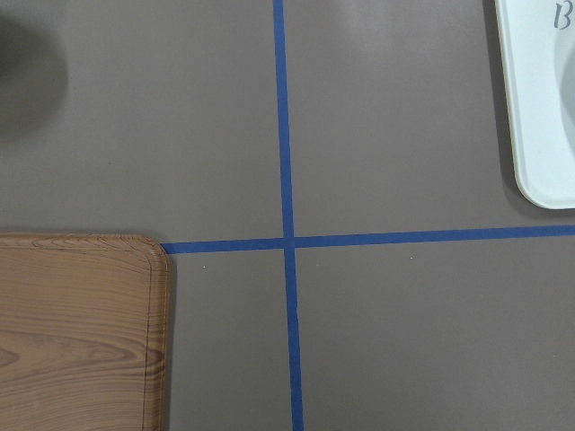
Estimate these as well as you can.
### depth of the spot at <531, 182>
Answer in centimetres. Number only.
39.3

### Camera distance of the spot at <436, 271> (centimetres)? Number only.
38.7

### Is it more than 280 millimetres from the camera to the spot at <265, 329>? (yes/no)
yes

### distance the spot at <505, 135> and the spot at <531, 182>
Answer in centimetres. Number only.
5.2

